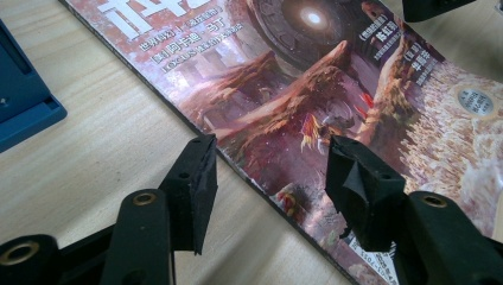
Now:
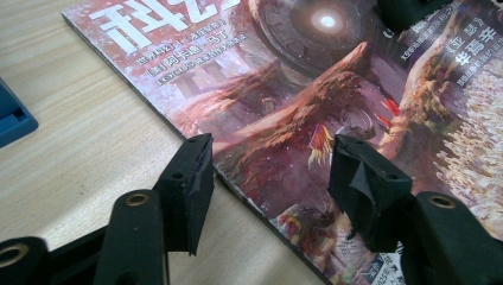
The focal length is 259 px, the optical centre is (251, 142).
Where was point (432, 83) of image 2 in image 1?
[398, 81]
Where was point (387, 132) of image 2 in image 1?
[363, 122]
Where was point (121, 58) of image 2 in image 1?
[124, 43]
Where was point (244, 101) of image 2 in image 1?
[244, 90]
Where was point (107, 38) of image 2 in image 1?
[106, 21]
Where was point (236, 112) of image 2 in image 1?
[237, 100]
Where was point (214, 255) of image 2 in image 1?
[224, 226]
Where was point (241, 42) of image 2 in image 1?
[238, 31]
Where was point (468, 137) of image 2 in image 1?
[424, 128]
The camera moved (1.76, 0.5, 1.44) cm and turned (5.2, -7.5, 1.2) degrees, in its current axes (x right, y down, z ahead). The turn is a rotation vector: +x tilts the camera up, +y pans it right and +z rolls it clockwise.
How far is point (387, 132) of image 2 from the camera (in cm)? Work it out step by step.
In image 1: (363, 122)
Lens distortion: small
Corrected for the turn = (363, 122) rotated by (-5.2, 7.5, -1.2) degrees = (405, 142)
Disparity in x = 405 − 387 = 18 px
Pixels from centre = 405 − 251 = 154 px
Depth = (focal length × move right − pixels from centre × move ahead) / disparity = (259 × 1.76 − 154 × 1.44) / 18 = (455.84 − 221.76) / 18 = 234.08 / 18 = 13.0 cm
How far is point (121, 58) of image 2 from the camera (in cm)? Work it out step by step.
In image 1: (124, 43)
Lens distortion: small
Corrected for the turn = (124, 43) rotated by (-5.2, 7.5, -1.2) degrees = (165, 76)
Disparity in x = 165 − 121 = 44 px
Pixels from centre = 165 − 251 = -86 px
Depth = (focal length × move right − pixels from centre × move ahead) / disparity = (259 × 1.76 − (-86) × 1.44) / 44 = (455.84 − (-123.84)) / 44 = 579.68 / 44 = 13.2 cm
